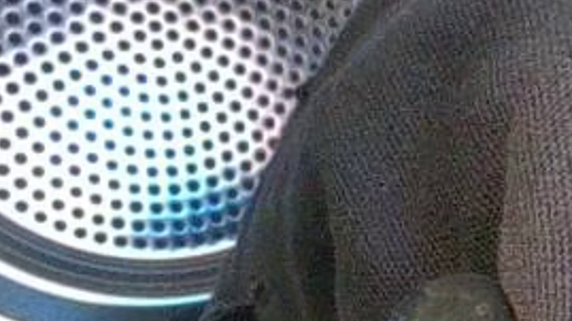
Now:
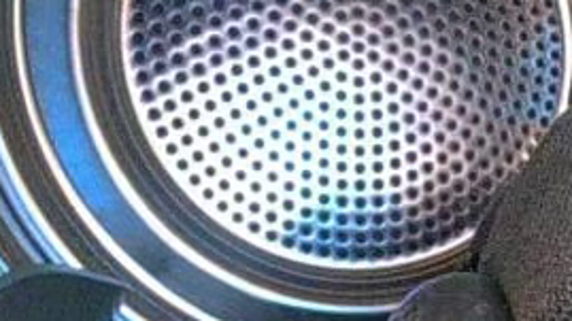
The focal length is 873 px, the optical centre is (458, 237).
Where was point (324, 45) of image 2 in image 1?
[117, 27]
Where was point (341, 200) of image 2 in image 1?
[153, 189]
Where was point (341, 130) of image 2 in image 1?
[145, 115]
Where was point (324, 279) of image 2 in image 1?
[143, 272]
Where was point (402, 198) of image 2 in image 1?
[219, 180]
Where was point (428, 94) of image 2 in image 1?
[236, 71]
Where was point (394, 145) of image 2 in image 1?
[205, 126]
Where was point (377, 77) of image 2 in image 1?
[179, 57]
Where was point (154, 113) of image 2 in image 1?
out of view
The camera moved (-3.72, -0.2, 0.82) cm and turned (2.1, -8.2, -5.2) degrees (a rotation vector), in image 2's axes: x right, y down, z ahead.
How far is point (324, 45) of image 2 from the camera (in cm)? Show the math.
In image 1: (117, 27)
Lens distortion: small
Without the rotation = (117, 27) rotated by (-2.1, 8.2, 5.2) degrees = (274, 46)
Parallax in x = 274 − 324 = -50 px
Pixels from centre = 274 − 458 = -184 px
Depth = (focal length × move right − pixels from centre × move ahead) / parallax = (873 × (-3.72) − (-184) × 0.82) / (-50) = (-3247.56 − (-150.88)) / (-50) = -3096.68 / (-50) = 61.9 cm
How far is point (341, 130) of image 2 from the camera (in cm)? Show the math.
In image 1: (145, 115)
Lens distortion: small
Without the rotation = (145, 115) rotated by (-2.1, 8.2, 5.2) degrees = (291, 130)
Parallax in x = 291 − 341 = -50 px
Pixels from centre = 291 − 458 = -167 px
Depth = (focal length × move right − pixels from centre × move ahead) / parallax = (873 × (-3.72) − (-167) × 0.82) / (-50) = (-3247.56 − (-136.94)) / (-50) = -3110.62 / (-50) = 62.2 cm
